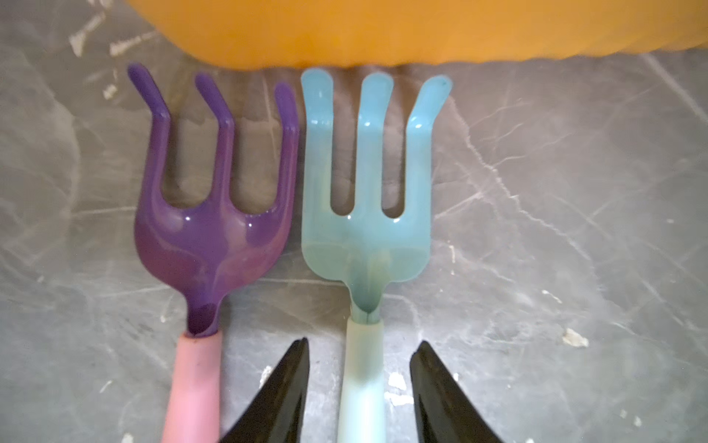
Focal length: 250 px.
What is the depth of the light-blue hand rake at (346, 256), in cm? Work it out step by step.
Physical size ≈ 6.2 cm
Opposite edges: (303, 254), (427, 261)
Apparent size = √((427 − 303)² + (261 − 254)²) = 124 px
Depth = focal length × physical size / apparent size = 250 × 6.2 / 124 = 12.5 cm
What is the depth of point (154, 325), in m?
0.122
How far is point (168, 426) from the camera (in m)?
0.107
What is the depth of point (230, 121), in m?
0.123
